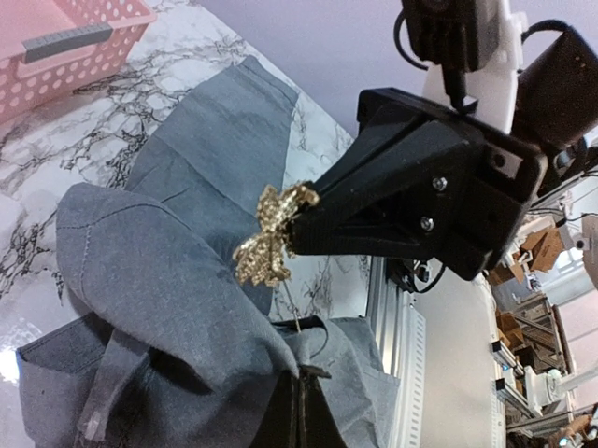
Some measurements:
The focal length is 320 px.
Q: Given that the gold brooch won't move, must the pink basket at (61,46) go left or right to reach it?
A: right
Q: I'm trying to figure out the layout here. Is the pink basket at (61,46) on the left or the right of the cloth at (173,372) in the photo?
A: left
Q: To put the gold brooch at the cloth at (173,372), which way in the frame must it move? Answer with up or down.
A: down
